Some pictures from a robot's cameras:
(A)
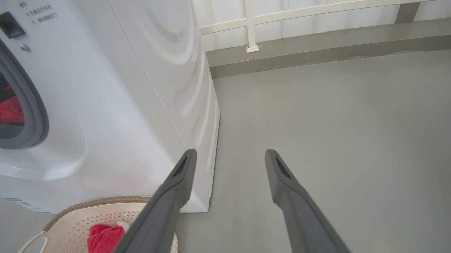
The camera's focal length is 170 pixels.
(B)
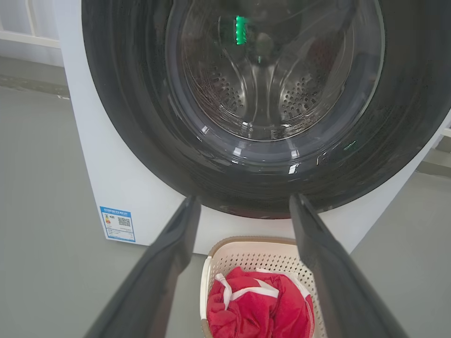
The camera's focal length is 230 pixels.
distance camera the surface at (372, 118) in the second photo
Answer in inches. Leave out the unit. 12.3
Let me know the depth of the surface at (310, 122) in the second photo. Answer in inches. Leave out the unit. 14.8
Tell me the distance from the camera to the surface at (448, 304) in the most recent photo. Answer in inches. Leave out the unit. 22.2
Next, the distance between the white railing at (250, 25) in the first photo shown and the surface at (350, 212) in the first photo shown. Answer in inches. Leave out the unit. 35.4
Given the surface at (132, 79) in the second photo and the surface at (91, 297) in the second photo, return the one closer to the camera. surface at (132, 79) in the second photo
